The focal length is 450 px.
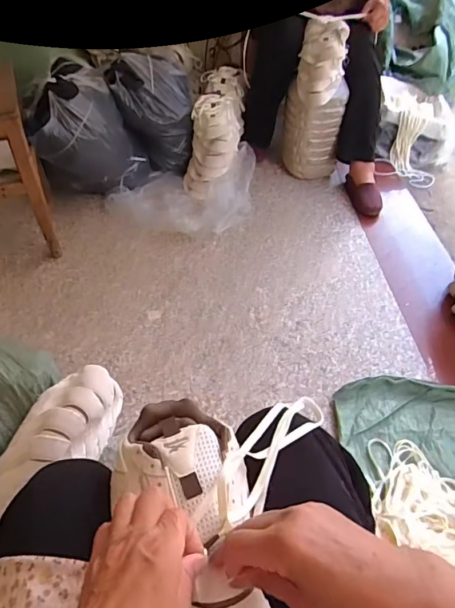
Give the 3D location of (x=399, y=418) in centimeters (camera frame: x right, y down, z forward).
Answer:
(36.3, 24.1, 95.3)

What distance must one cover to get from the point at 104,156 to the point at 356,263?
784 mm

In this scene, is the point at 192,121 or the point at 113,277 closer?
the point at 113,277

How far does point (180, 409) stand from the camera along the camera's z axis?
1.500 feet

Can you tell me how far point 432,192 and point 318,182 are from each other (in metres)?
0.447

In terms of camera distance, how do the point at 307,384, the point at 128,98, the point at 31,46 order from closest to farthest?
the point at 307,384
the point at 128,98
the point at 31,46

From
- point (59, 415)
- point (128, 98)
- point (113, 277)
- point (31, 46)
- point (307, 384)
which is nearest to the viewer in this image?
point (59, 415)

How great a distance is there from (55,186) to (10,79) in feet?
1.461

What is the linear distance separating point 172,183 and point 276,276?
51.9 centimetres

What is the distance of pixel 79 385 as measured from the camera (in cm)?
80.3

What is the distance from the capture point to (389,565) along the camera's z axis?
28.5cm

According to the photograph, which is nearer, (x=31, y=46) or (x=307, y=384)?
(x=307, y=384)

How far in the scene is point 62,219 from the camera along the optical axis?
1362 millimetres

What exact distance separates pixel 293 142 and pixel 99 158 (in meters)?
0.644

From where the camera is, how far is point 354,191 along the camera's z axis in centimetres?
147.0

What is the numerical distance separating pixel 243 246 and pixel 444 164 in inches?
37.49

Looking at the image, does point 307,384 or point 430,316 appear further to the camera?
point 430,316

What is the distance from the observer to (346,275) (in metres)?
1.258

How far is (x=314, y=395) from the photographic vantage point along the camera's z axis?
38.79 inches

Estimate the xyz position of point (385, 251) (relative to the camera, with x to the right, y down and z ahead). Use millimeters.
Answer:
(492, -165, 1405)

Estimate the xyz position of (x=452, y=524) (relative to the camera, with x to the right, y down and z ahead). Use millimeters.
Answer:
(382, 374, 765)

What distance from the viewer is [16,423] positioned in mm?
820

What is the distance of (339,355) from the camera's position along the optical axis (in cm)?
106.7
